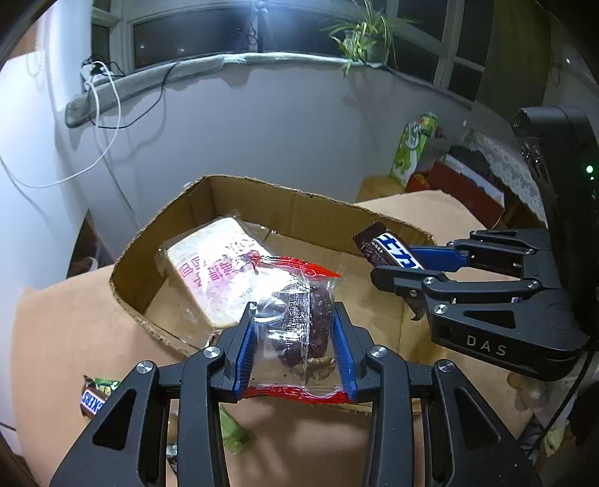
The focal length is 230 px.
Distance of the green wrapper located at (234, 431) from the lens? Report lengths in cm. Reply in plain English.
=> In this image, the depth of the green wrapper located at (234, 431) is roughly 13.0 cm.
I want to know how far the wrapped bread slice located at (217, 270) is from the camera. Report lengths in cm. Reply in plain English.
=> The wrapped bread slice located at (217, 270) sits 17.7 cm from the camera.
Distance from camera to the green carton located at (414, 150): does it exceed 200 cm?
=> Nope.
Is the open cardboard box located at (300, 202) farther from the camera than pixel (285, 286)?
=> Yep.
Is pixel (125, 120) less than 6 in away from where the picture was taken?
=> Nope.
